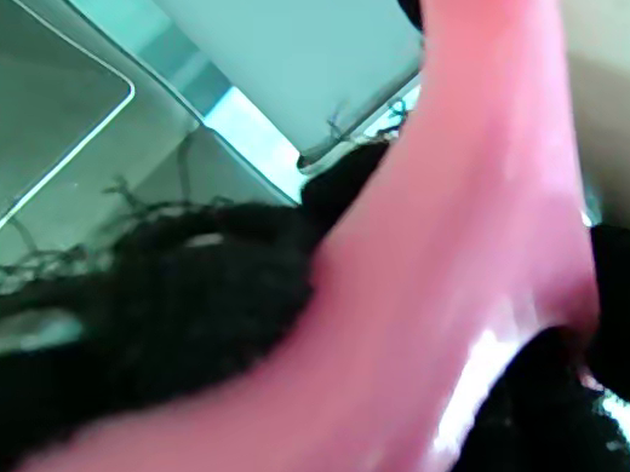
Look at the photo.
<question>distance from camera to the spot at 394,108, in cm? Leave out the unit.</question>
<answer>34.6</answer>
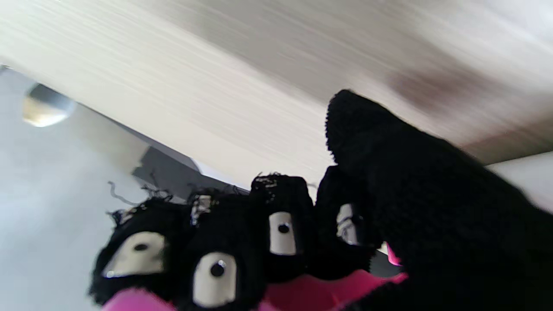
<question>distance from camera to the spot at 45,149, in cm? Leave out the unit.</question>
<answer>37.0</answer>
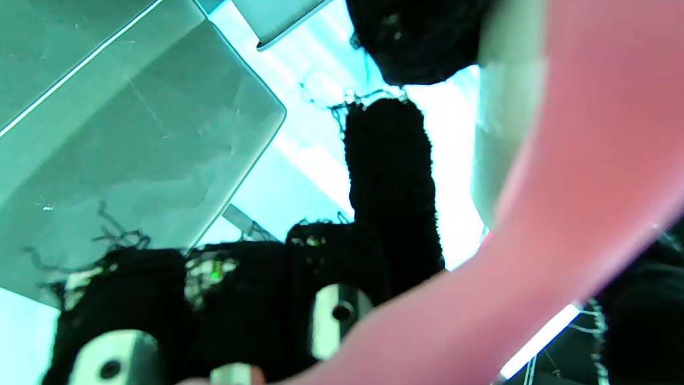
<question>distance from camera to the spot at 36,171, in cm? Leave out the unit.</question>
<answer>35.7</answer>
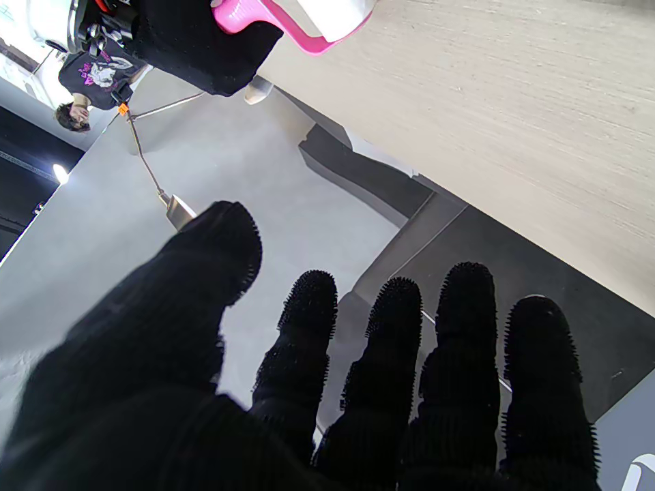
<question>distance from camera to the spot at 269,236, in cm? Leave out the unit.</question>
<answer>74.5</answer>
